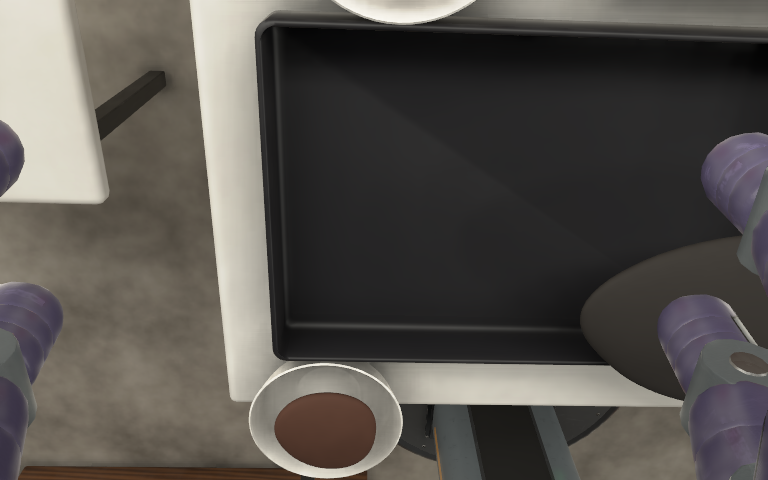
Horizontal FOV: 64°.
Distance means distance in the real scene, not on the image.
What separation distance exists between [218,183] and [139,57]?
804 millimetres

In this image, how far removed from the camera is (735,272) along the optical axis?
45.7 cm

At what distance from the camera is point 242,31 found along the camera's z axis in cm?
45.2

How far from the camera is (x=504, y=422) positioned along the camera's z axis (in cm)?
115.1

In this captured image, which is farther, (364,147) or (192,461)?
(192,461)

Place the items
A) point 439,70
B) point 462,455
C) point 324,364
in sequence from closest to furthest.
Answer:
point 439,70, point 324,364, point 462,455

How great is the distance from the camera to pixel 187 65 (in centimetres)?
118.5

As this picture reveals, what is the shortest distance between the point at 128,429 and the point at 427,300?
134.0 centimetres

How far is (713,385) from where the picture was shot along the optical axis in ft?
0.441

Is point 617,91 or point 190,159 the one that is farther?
point 190,159

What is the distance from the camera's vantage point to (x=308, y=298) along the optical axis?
0.555 m

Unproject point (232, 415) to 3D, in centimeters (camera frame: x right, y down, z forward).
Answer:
(-39.1, 45.3, 159.7)

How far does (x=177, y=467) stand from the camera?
1671mm

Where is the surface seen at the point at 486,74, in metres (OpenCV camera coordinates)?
(0.077, -0.125, 0.466)

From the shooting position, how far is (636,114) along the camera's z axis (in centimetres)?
48.3

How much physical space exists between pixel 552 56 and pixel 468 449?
31.76 inches

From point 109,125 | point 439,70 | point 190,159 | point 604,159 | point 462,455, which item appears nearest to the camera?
point 439,70

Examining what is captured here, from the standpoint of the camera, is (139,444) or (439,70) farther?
(139,444)

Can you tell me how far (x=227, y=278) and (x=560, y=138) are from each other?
0.307 m

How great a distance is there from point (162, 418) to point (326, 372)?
46.37 inches

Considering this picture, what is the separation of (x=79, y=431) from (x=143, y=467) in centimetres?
19.3

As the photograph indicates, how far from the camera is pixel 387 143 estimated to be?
489 millimetres

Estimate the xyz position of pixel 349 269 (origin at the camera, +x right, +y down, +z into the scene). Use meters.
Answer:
(-0.030, 0.026, 0.542)
